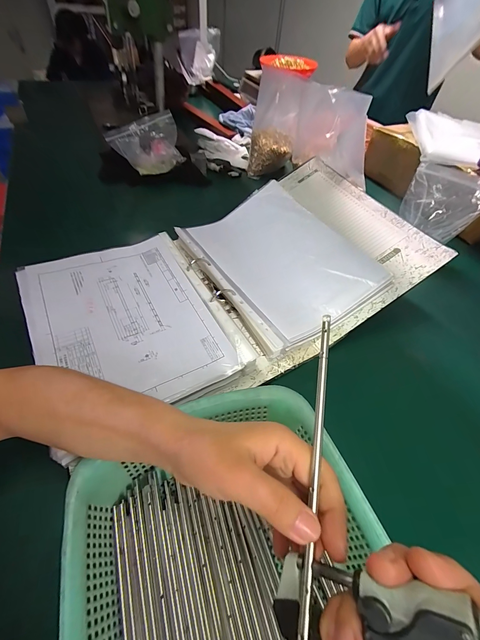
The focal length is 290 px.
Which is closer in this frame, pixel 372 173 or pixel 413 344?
pixel 413 344

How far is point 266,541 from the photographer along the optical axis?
0.833 ft

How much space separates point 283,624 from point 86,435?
169mm

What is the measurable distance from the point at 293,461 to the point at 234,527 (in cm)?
13.8

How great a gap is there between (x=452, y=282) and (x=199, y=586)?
64.2cm

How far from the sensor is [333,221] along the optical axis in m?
0.54

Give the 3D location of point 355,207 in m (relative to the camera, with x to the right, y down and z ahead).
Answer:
(0.221, -0.217, 0.552)

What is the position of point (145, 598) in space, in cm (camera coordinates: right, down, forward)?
(-7.4, 21.7, 22.4)

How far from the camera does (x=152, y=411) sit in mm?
202

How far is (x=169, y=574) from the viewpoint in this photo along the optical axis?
0.23m

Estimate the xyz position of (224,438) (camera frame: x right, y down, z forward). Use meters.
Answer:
(-0.010, 0.072, 0.175)

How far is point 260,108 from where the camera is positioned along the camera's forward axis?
0.80m

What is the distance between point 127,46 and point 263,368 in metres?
1.37

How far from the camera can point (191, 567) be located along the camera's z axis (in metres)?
0.24

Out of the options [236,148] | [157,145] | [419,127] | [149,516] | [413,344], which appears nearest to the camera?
[149,516]

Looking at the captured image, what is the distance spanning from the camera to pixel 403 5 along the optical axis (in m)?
1.01

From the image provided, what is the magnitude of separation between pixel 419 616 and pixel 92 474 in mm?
225

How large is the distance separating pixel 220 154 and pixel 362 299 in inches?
27.54

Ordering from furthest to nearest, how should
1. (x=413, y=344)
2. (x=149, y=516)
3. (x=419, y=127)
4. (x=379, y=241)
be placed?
(x=419, y=127) → (x=379, y=241) → (x=413, y=344) → (x=149, y=516)

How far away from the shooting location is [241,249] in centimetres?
53.1

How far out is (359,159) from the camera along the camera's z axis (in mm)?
614

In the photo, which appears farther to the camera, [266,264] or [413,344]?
[266,264]

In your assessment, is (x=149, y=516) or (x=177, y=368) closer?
(x=149, y=516)
